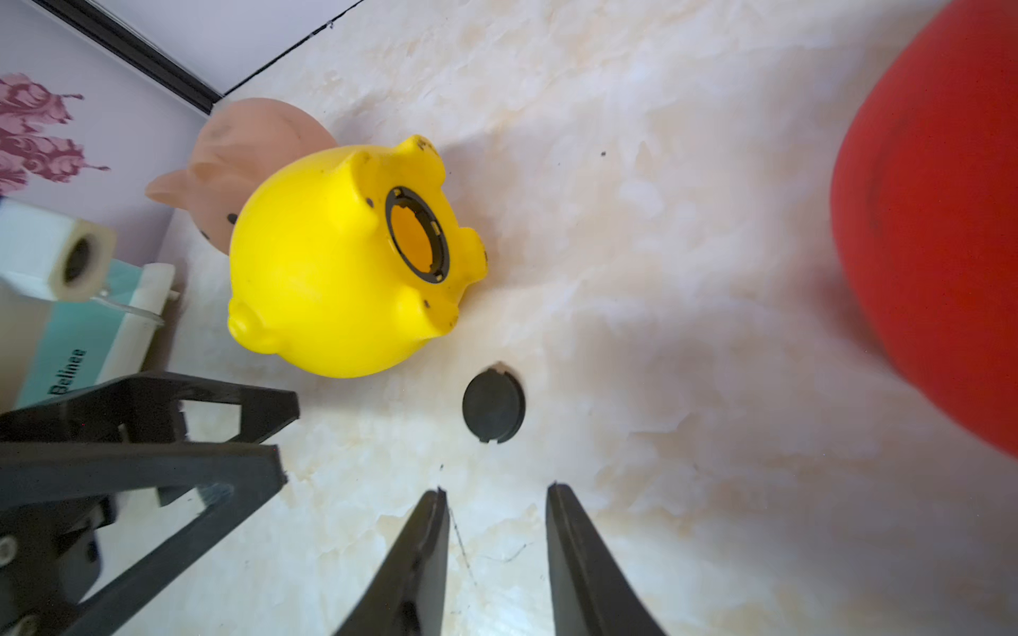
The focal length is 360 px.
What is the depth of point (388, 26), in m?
0.382
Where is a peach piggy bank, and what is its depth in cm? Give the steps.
Position in the image: (256, 135)
Edges: (190, 213), (297, 108)
Apparent size = sqrt((297 - 190)^2 + (213 - 108)^2) = 150 px
Actual size: about 9.9 cm
Distance from the camera = focal length * actual size / apparent size = 360 * 9.9 / 150 = 23.8 cm
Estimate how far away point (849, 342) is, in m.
0.131
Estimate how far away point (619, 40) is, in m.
0.224
